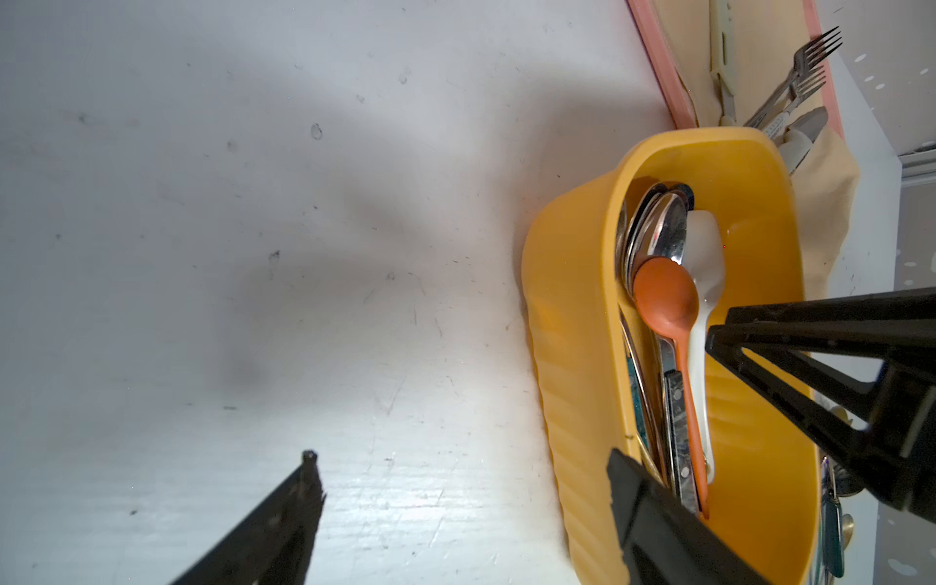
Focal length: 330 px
- fingertip-to-spoon seen at (x=664, y=287) distance: 15.7 cm
